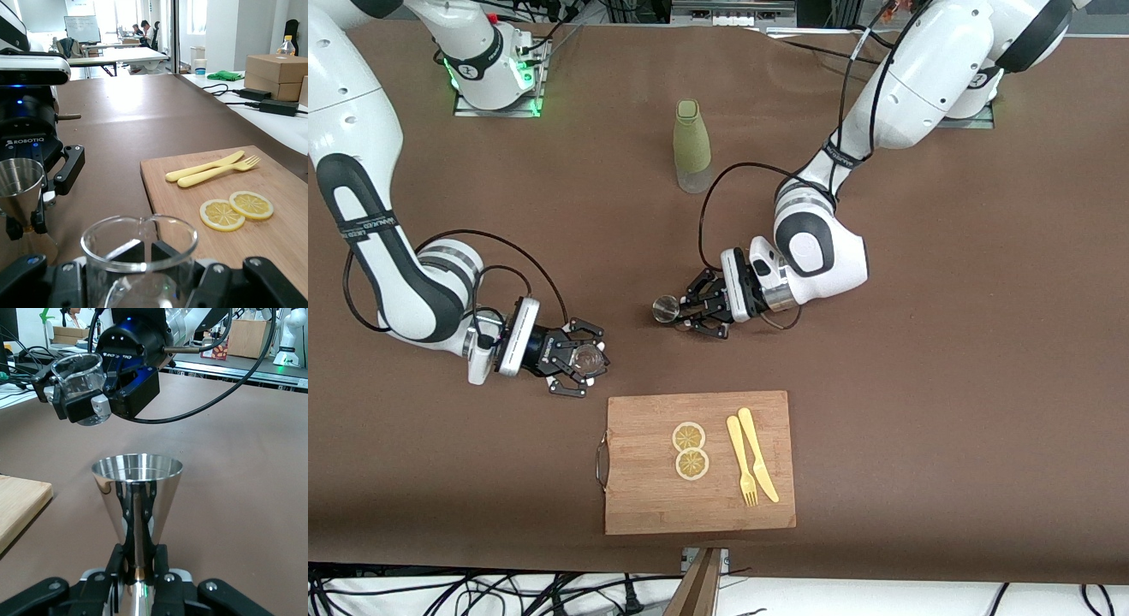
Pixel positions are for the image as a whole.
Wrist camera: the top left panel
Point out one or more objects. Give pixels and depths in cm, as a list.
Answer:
- tumbler [140,253]: 13.5 cm

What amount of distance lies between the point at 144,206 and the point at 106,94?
2.547 ft

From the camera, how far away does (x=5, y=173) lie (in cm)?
23.0

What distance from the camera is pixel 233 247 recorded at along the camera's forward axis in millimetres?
269

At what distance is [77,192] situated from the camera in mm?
416

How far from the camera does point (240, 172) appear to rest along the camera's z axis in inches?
16.02

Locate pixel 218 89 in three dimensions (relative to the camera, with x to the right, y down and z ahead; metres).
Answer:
(0.272, -0.274, 1.043)

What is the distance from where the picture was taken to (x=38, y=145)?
11.81 inches

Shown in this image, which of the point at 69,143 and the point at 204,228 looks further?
the point at 69,143

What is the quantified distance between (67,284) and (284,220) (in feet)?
0.927

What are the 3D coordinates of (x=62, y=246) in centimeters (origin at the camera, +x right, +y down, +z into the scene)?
(-11.3, 11.5, 31.2)

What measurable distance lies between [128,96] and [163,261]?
3.081 ft

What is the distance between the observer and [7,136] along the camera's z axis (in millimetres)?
302

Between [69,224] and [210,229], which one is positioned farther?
[69,224]

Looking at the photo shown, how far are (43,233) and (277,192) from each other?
309 mm

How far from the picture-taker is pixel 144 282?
0.350ft

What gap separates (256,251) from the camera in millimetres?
263

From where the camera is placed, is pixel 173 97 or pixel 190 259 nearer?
pixel 190 259
